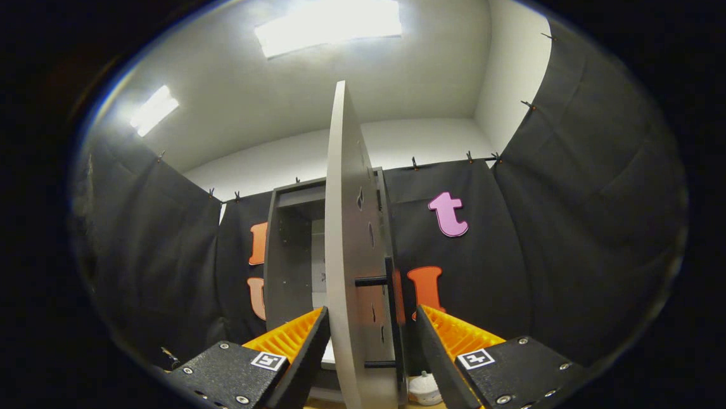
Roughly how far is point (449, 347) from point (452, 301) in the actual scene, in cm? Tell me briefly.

approx 105.8 cm

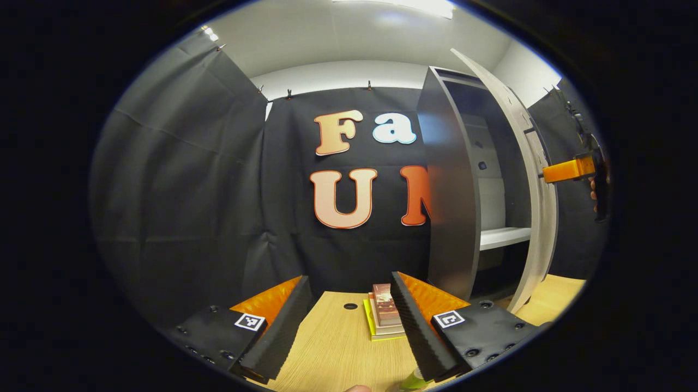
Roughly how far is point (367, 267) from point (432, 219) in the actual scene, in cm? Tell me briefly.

approx 38.5 cm

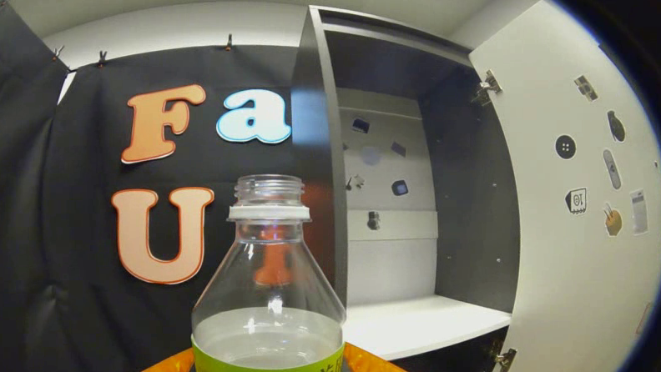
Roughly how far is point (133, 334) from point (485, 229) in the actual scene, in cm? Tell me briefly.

approx 102.4 cm

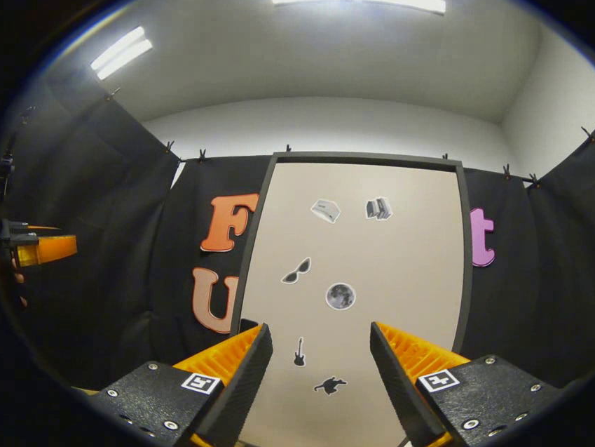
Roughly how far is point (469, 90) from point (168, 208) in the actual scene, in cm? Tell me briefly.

approx 260.1 cm

